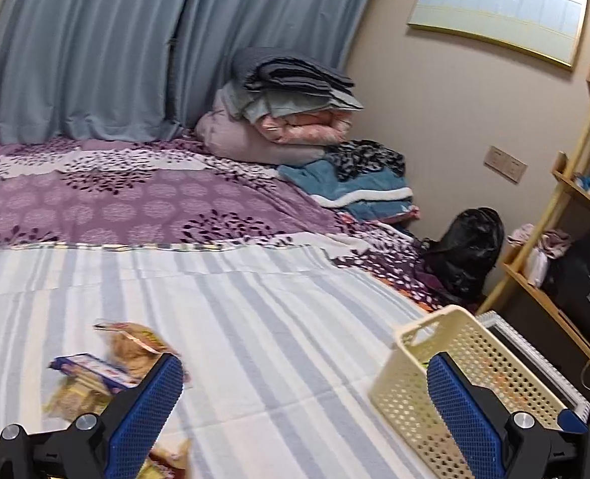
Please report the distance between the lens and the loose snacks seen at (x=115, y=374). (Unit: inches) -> About 9.8 inches
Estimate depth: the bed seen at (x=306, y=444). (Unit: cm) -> About 27.3 centimeters
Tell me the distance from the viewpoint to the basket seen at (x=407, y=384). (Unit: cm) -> About 29.9 centimeters
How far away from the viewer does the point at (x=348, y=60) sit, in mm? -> About 1658 millimeters
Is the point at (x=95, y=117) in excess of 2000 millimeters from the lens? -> Nope
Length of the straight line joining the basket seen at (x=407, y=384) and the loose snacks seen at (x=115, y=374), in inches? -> About 12.2 inches
